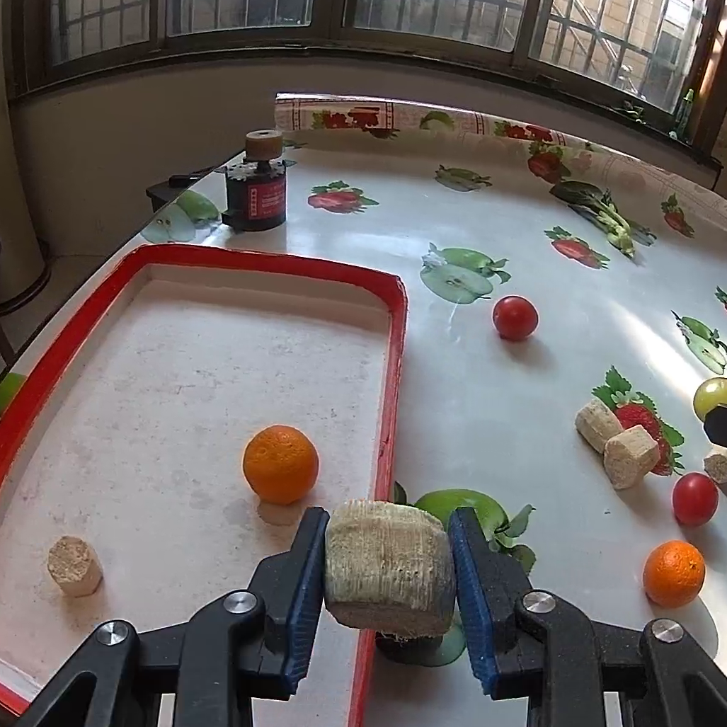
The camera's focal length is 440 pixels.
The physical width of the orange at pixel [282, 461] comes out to 34 mm.
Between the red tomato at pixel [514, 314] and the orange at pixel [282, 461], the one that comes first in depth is the orange.
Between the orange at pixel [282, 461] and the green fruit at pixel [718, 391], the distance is 209 mm.
